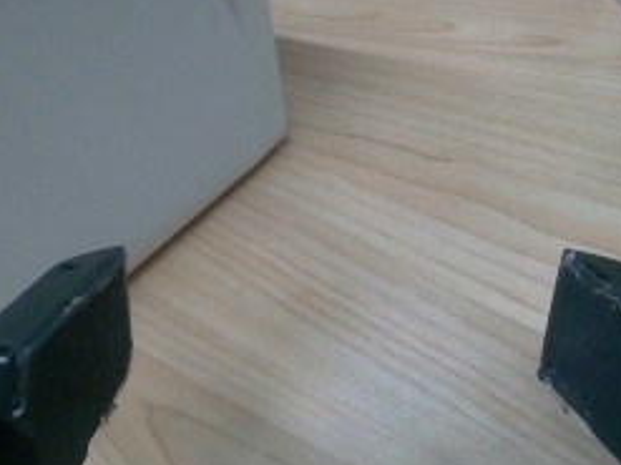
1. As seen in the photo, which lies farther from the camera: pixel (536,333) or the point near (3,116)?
pixel (536,333)
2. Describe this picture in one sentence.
A robot gripper's two dark, worn fingers are open above a light wood-grain surface, with part of a plain pale grey or white boxy object at the upper left.
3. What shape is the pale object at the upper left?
It looks boxy, with a flat side and a slightly rounded corner.
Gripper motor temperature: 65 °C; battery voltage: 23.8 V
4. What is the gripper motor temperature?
The gripper motor temperature is 65 °C.
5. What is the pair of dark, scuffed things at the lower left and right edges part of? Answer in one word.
Gripper
